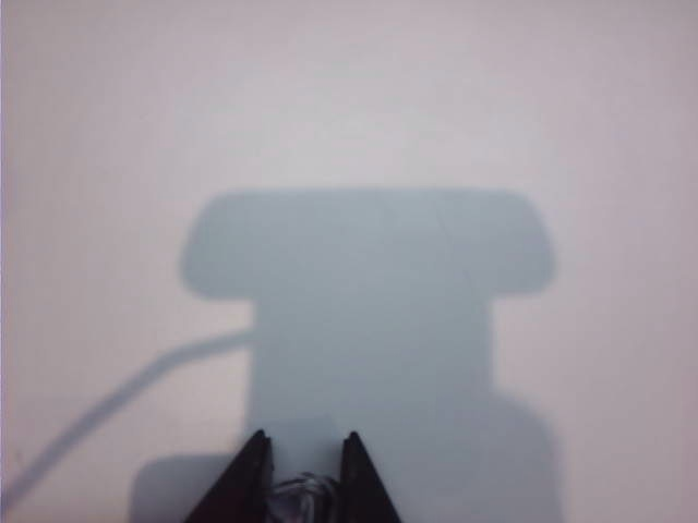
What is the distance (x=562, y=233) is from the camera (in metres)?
0.11

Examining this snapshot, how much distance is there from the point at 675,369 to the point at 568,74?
7.2 cm

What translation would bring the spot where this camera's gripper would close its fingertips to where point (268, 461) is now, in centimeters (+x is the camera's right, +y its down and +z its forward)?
(-0.8, 0.2, 0.0)

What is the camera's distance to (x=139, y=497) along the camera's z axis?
0.339 ft

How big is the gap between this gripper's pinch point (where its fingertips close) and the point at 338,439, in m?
0.01

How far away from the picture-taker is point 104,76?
4.52 inches

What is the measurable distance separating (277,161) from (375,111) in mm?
26

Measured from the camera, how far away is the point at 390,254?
0.367 feet

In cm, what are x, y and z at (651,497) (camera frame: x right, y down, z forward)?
(6.4, 5.1, 10.7)

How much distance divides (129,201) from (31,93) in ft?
0.11

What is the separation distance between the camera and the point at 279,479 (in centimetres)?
10.5

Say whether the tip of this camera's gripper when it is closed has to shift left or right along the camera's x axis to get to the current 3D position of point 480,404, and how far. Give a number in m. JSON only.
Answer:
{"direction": "right", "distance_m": 0.036}

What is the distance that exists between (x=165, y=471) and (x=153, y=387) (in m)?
0.02

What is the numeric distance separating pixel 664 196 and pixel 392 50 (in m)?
0.07

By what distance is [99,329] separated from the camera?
0.353 feet

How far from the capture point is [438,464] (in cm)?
10.6

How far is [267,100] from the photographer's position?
0.12 meters

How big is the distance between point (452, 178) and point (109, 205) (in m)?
0.08

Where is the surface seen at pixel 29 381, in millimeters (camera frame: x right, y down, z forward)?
(-69, 26, 106)

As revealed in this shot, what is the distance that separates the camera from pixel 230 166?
0.11 m

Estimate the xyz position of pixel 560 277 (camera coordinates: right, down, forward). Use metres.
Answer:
(0.046, 0.004, 0.113)
